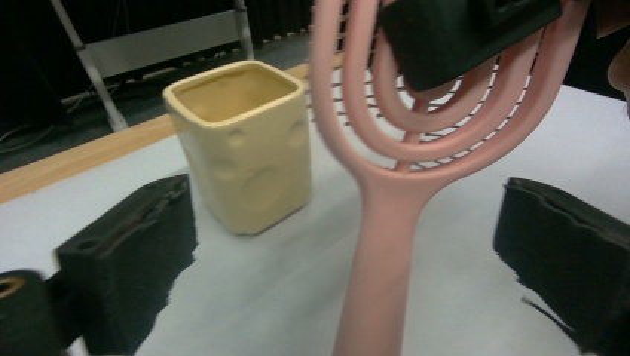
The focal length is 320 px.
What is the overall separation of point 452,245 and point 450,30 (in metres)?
0.213

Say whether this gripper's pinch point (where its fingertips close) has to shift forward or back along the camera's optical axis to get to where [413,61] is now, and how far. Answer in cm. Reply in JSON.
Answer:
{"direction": "back", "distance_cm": 3.2}

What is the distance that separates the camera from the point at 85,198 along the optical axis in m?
0.312

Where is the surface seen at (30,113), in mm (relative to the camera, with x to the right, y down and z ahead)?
(-1204, -276, 1354)

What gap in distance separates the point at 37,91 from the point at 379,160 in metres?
1.560

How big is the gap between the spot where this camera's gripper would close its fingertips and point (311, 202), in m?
0.183

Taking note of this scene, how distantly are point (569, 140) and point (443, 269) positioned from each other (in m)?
0.242

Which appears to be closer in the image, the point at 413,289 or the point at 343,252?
the point at 413,289

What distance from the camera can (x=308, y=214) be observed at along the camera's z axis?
285 mm

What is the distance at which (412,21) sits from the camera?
7.8 centimetres

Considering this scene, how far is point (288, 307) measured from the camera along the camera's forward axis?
222 millimetres

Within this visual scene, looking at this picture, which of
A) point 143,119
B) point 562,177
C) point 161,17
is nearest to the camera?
point 562,177

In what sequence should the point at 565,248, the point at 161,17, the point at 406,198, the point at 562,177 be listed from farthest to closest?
the point at 161,17
the point at 562,177
the point at 406,198
the point at 565,248

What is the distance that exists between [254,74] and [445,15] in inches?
8.26

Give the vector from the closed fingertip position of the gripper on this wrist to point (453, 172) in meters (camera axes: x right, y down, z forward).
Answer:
(0.040, -0.009, 0.001)

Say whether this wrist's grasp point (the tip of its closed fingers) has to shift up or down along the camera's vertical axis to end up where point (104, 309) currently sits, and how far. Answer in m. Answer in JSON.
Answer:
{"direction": "down", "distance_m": 0.018}

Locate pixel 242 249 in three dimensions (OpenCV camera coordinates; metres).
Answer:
(-0.058, 0.057, 0.259)

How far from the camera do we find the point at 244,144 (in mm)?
206

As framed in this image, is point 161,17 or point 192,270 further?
point 161,17

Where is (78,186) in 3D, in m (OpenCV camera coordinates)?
(-0.242, 0.008, 0.326)

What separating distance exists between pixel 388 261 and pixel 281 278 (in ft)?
0.451

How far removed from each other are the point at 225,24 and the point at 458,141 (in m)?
1.786

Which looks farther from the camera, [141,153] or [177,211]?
[141,153]

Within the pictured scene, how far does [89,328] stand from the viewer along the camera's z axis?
64 mm

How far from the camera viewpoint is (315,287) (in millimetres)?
233

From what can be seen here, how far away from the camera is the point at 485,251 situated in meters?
0.250

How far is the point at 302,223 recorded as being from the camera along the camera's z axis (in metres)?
0.278
